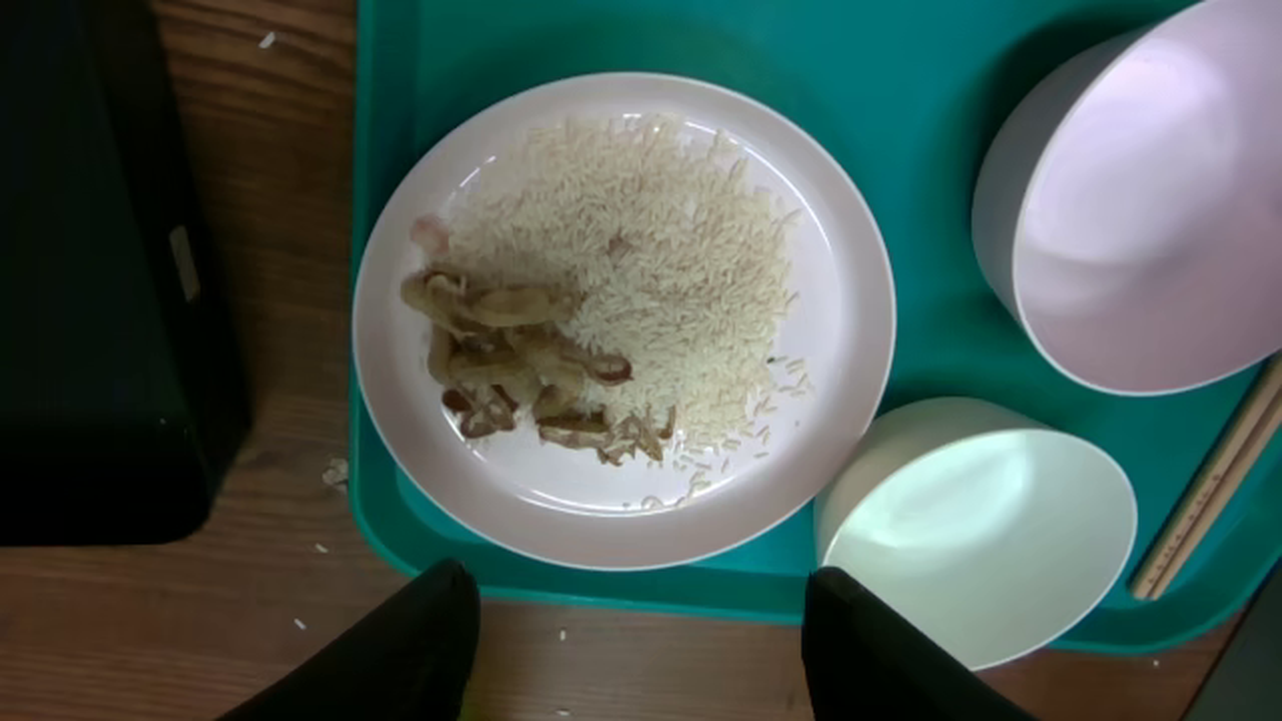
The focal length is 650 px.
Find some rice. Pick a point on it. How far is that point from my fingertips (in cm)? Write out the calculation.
Where the fingertips would meet: at (636, 594), depth ≈ 9.5 cm
Rice: at (611, 213), depth ≈ 21.2 cm
Ahead = object depth - fingertip depth = 21.2 - 9.5 = 11.7 cm
Right of the fingertips ≈ -0.9 cm
Down from the fingertips ≈ -8.3 cm
Straight-line distance = √(ahead² + right² + down²) = √(11.7² + (-0.9)² + (-8.3)²) = 14.4 cm
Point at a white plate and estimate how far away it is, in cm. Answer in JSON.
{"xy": [557, 507], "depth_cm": 26.6}
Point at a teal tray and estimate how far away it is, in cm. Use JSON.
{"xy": [896, 77], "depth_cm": 21.1}
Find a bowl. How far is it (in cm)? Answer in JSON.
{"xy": [976, 509], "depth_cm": 28.6}
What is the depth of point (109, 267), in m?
0.220
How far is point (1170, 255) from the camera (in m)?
0.226
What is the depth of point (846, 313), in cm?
23.3
